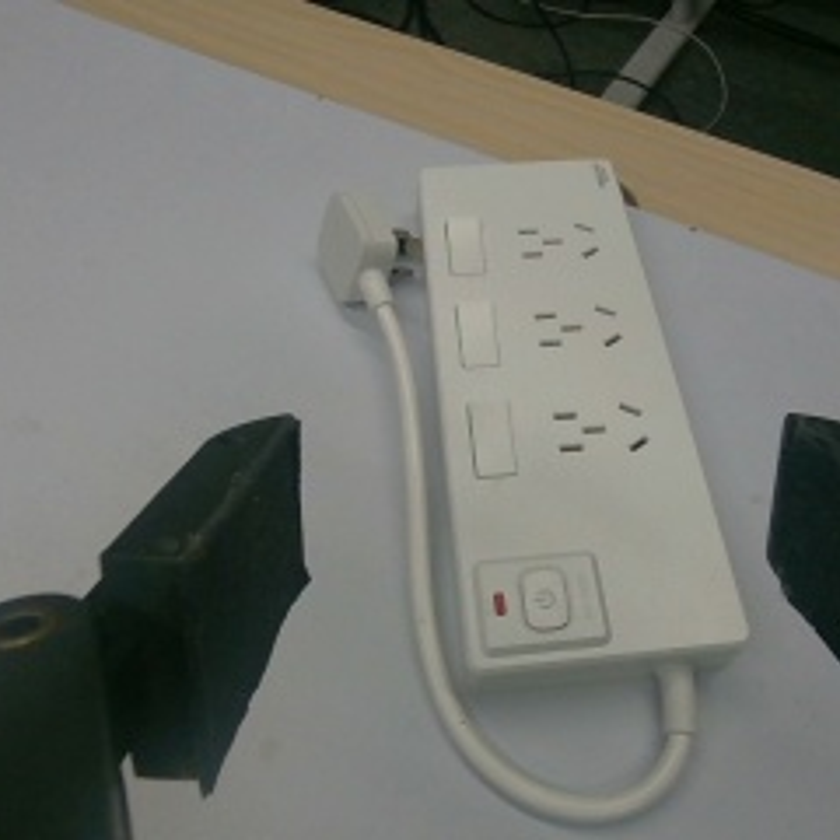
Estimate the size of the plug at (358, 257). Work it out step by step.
Real size ≈ 4.1 cm
Opposite edges: (358, 197), (358, 302)
Apparent size = 302 - 197 = 105 px
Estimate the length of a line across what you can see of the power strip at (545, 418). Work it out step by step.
Real size ≈ 8.3 cm
Opposite edges: (442, 429), (679, 406)
Apparent size = √((679 - 442)² + (429 - 406)²) = 238 px
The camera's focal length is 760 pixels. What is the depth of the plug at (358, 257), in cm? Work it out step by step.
Depth = focal length · real size / apparent size = 760 · 4.1 / 105 = 29.7 cm
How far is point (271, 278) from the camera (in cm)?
32.7
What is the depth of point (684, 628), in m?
0.226
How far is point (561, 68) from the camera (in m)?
1.456
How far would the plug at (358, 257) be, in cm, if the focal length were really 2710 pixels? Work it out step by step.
Depth = focal length · real size / apparent size = 2710 · 4.1 / 105 = 105.8 cm
